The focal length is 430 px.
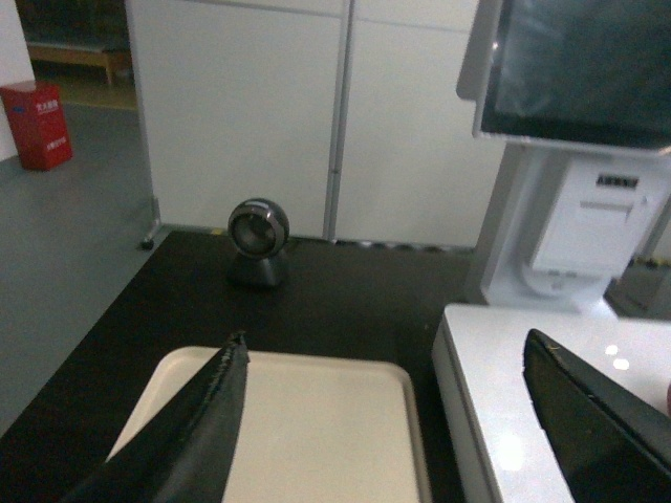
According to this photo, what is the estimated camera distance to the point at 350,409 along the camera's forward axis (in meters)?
0.47

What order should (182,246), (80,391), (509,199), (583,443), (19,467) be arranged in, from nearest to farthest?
(583,443) < (19,467) < (80,391) < (509,199) < (182,246)

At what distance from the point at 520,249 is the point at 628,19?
0.26 meters

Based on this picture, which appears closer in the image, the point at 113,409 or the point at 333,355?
the point at 113,409

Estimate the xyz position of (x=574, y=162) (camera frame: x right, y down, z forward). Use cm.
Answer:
(25.2, -10.8, 46.3)

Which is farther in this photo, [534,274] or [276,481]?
[534,274]

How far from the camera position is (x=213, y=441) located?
0.265 ft

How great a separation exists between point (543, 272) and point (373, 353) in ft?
0.81

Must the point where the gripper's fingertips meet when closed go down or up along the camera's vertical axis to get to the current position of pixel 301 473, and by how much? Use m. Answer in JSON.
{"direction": "down", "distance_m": 0.180}

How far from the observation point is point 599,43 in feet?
1.33

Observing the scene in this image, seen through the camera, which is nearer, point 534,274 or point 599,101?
point 599,101

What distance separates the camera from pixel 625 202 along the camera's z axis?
1.589ft

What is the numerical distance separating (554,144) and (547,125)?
0.066 feet

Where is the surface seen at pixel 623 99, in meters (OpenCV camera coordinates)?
(0.280, -0.162, 0.422)

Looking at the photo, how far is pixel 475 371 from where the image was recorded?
41.9 cm

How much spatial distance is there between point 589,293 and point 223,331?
0.51 metres

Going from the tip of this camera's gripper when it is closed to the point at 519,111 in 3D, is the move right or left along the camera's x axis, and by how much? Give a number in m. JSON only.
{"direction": "right", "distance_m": 0.165}

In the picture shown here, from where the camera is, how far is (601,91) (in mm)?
419

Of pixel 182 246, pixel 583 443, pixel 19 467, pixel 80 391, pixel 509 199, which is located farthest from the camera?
pixel 182 246

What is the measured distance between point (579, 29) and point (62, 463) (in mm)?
635

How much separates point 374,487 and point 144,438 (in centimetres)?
37.7

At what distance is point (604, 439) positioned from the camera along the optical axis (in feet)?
0.24

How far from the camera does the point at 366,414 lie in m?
0.46

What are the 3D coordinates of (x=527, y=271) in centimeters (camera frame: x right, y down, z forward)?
(24.1, 1.5, 55.5)

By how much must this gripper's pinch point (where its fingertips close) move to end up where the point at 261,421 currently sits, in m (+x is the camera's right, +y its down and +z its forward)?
(-0.096, 0.148, 0.344)

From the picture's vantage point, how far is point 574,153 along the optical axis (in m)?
0.46

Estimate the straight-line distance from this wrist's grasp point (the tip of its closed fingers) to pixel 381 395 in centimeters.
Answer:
41.1
